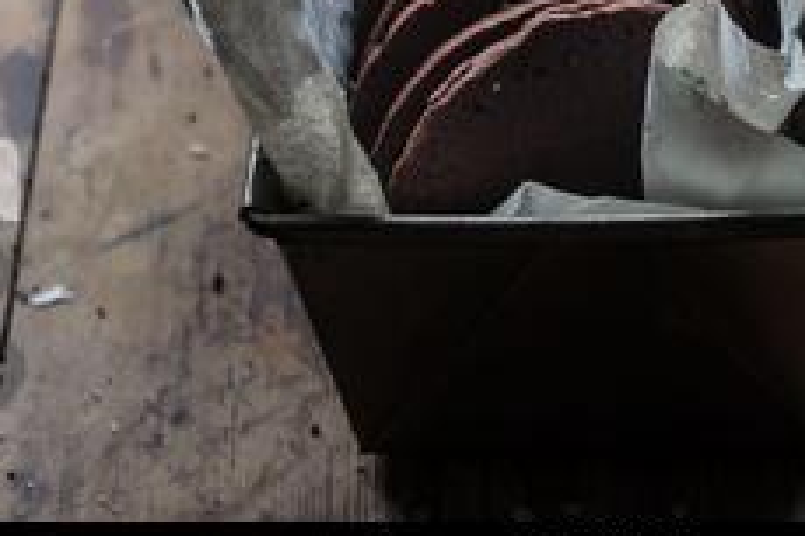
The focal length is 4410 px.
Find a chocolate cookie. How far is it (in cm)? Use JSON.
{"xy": [537, 113], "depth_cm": 77.2}
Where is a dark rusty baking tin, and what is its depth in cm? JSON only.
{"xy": [600, 292], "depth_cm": 76.6}
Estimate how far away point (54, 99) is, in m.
0.883
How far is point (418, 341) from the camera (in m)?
0.782
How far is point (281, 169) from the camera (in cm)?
75.6
